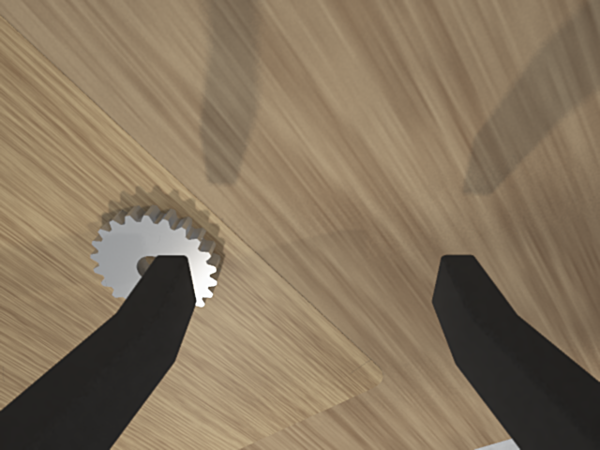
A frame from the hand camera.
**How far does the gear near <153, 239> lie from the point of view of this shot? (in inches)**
It's 5 inches away.

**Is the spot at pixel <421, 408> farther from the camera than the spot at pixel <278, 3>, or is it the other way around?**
I'd go with the spot at pixel <421, 408>.

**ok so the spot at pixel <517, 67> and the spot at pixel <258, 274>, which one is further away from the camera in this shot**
The spot at pixel <258, 274> sits farther back.

